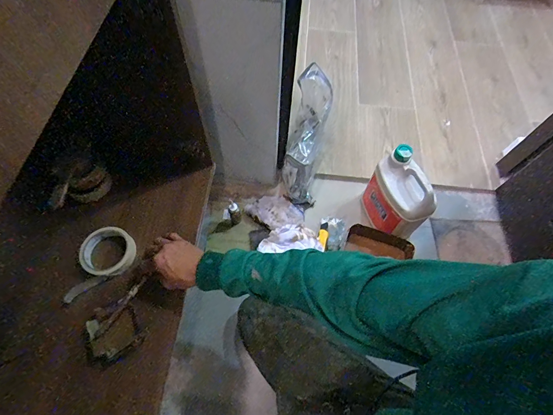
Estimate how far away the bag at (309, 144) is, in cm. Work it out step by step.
Opposite edges: (318, 65), (294, 205)
True size ≈ 40.6 cm
Apparent size = sqrt((318 - 294)^2 + (205 - 65)^2) = 142 px
Focal length ≈ 320 px
Depth = focal length * true size / apparent size = 320 * 40.6 / 142 = 91.5 cm
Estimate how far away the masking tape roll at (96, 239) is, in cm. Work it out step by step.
Opposite edges: (78, 251), (136, 251)
True size ≈ 11.2 cm
Apparent size = 136 - 78 = 58 px
Depth = focal length * true size / apparent size = 320 * 11.2 / 58 = 61.8 cm
